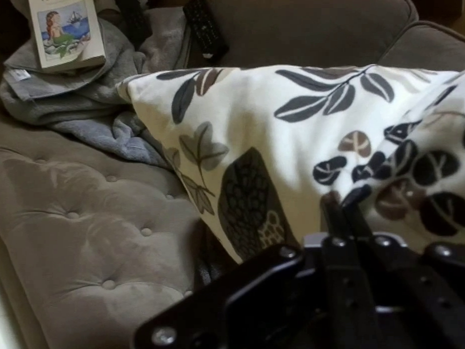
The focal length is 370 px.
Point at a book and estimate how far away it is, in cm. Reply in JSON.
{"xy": [64, 35], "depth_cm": 78.8}
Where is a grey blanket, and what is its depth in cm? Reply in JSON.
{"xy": [98, 119], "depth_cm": 85.9}
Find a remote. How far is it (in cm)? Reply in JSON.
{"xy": [205, 29], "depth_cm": 78.7}
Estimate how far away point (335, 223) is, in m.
0.14
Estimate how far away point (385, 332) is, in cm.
8.5
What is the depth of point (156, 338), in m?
0.09
